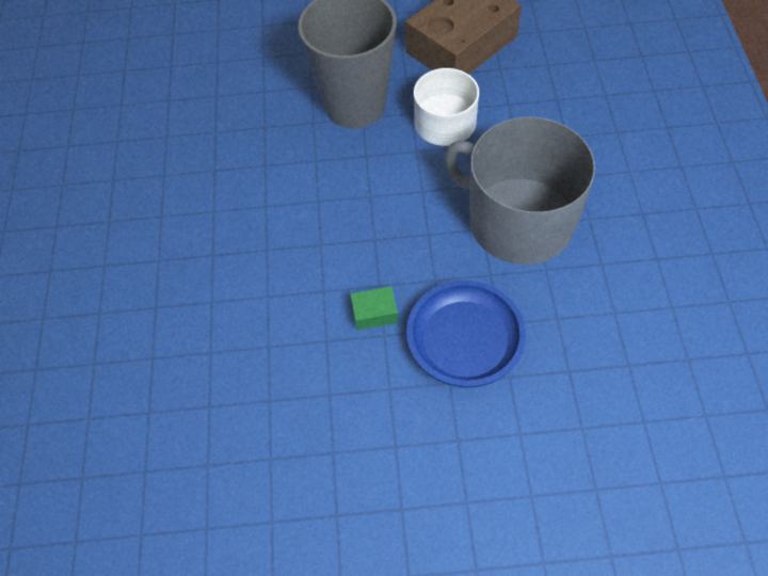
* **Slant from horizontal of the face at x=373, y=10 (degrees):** 83
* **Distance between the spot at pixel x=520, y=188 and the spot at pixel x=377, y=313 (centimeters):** 18
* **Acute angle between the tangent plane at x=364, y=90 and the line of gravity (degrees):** 7
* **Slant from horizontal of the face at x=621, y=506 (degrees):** 0
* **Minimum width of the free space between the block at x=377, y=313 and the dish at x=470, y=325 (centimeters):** 1
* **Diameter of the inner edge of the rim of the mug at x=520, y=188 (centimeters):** 9
